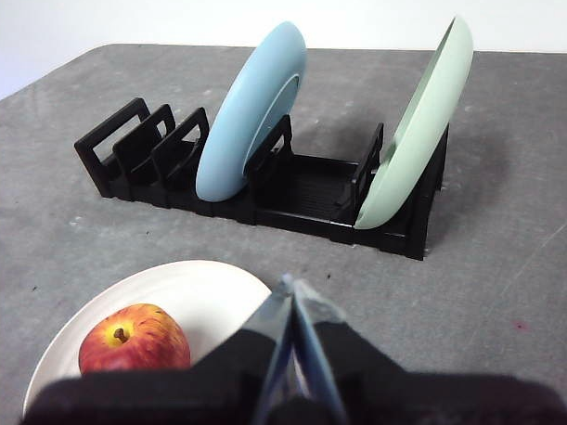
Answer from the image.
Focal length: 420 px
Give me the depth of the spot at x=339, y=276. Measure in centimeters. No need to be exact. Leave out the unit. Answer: 39
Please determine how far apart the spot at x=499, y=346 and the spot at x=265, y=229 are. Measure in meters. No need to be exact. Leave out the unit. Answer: 0.24
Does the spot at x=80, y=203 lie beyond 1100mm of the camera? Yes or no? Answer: No
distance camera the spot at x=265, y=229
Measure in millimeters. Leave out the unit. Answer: 452
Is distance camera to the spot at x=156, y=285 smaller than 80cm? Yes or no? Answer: Yes
